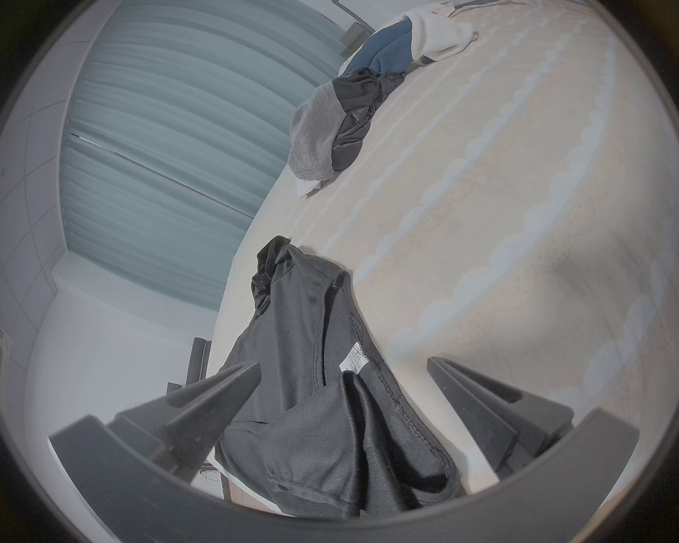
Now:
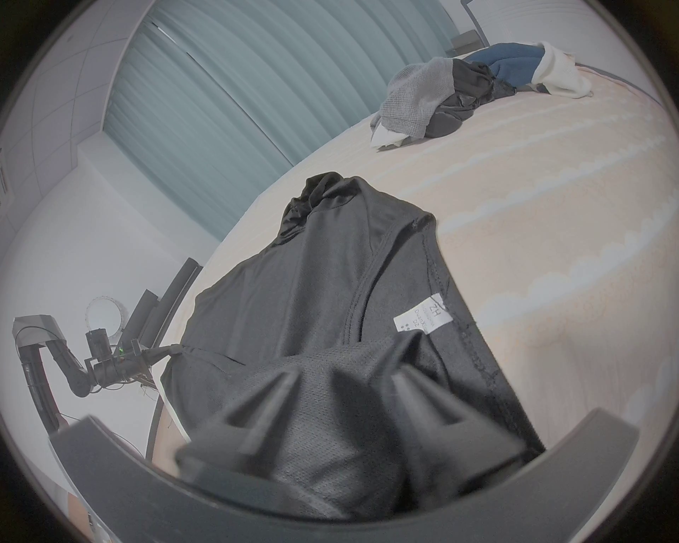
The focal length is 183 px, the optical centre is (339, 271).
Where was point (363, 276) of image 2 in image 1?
[314, 336]
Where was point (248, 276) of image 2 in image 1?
[247, 349]
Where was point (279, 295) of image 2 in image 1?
[272, 362]
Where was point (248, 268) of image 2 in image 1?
[245, 341]
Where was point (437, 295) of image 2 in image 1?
[357, 343]
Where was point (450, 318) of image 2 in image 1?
[367, 360]
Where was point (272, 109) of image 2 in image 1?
[212, 176]
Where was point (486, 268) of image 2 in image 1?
[387, 310]
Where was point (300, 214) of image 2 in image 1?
[264, 286]
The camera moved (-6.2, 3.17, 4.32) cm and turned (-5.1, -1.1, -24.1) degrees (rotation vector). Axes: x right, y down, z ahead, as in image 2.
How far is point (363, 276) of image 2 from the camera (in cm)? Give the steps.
Same point in image 1: (314, 336)
Lens distortion: small
Without the rotation = (314, 336) rotated by (5.1, 1.1, 24.1) degrees = (298, 304)
Shift in x = 298 - 363 = -65 px
Pixels from centre = 298 - 339 = -41 px
Depth = (focal length × move right - pixels from centre × move ahead) / shift = (183 × (-6.2) - (-41) × 4.32) / (-65) = (-1134.6 - (-177.12)) / (-65) = -957.48 / (-65) = 14.7 cm
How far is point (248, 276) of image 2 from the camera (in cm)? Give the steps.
Same point in image 1: (247, 349)
Lens distortion: too large to triangulate
Depth by eye ≈ 30.1 cm
